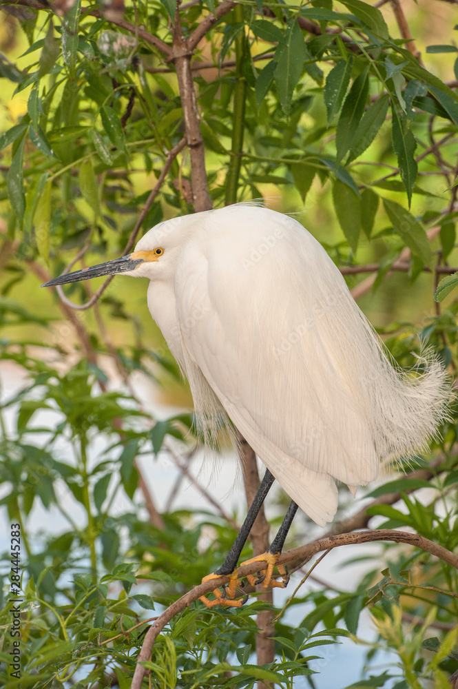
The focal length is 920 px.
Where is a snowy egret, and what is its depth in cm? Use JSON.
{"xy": [280, 355], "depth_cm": 79.6}
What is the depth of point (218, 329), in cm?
80.9
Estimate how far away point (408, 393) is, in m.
0.85
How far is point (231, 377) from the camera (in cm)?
81.0
